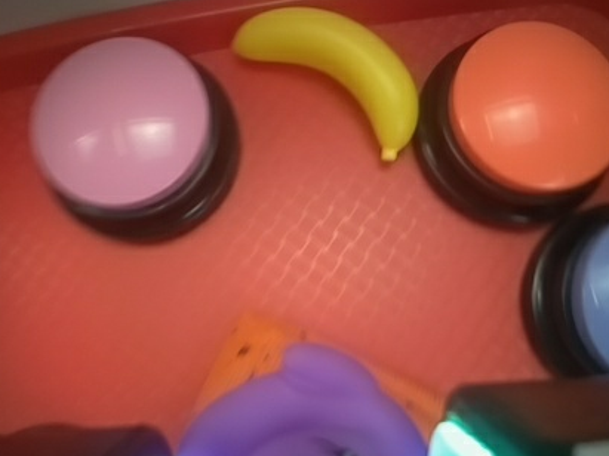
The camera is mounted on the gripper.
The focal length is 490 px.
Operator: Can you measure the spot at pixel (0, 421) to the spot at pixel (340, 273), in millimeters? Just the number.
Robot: 164
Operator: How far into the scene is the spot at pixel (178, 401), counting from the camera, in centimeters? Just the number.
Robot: 20.2
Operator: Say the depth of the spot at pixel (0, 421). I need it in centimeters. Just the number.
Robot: 20.2
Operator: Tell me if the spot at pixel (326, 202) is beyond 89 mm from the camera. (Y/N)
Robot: Y.
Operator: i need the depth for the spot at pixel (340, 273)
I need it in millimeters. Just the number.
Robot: 212
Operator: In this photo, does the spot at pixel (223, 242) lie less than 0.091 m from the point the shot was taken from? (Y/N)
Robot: N.
